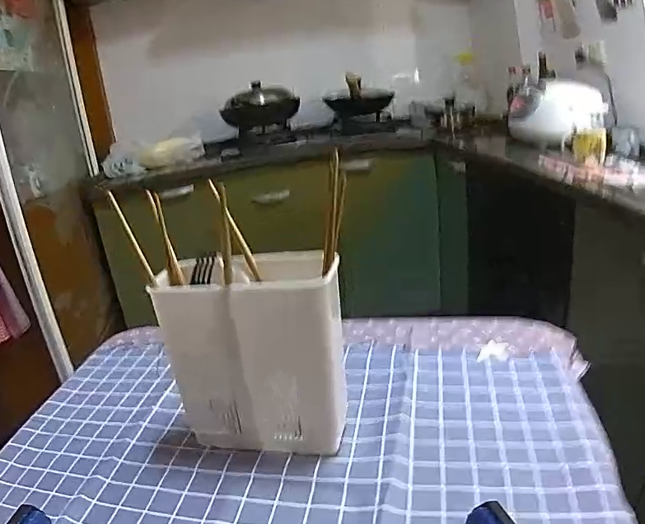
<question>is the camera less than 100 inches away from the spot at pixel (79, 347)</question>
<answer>yes</answer>
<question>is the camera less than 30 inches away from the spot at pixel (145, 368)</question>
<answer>yes</answer>
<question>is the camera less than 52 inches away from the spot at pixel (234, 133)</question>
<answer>no</answer>
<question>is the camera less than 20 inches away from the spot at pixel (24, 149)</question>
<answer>no</answer>
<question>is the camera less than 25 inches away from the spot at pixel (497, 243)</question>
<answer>no</answer>
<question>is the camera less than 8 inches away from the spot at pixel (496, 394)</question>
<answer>no</answer>
